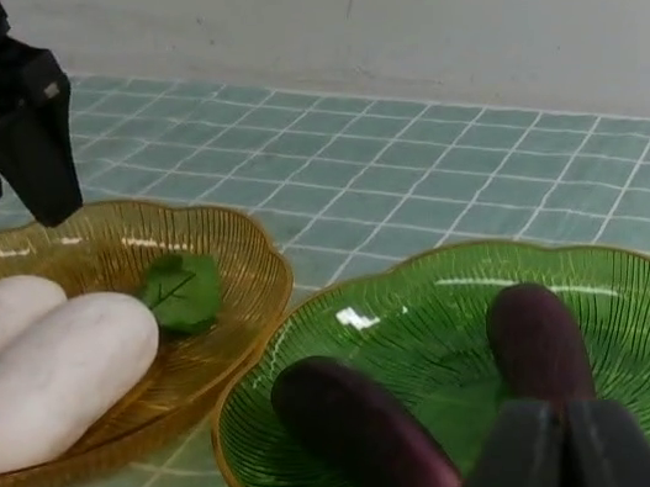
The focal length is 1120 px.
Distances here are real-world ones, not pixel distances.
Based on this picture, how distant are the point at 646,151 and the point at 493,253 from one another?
9.35 inches

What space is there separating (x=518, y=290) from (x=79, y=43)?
64.0 cm

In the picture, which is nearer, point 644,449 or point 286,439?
point 644,449

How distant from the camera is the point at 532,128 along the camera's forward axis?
2.796 ft

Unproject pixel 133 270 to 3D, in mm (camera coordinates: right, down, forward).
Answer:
(-112, 16, 705)

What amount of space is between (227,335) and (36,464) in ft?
0.411

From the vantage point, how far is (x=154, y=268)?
0.663 metres

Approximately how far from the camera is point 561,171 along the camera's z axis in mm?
782

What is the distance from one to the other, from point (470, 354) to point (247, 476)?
0.468ft

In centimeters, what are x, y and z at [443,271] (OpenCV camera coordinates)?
(6.4, 1.6, 61.3)

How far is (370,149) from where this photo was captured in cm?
85.6

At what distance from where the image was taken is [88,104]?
101.8cm

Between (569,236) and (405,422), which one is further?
(569,236)

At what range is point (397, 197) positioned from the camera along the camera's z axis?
78.4cm

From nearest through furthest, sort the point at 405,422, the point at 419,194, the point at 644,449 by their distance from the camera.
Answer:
the point at 644,449, the point at 405,422, the point at 419,194

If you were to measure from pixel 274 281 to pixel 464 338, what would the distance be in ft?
0.371

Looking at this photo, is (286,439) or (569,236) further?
(569,236)

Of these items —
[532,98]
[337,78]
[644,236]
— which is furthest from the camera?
[337,78]

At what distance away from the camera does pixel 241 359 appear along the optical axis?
1.868ft

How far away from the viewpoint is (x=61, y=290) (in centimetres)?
66.9

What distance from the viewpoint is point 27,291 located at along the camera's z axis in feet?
2.146

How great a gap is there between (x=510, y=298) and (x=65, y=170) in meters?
0.231

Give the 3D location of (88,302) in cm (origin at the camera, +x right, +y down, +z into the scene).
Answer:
(-12.1, 3.0, 62.2)
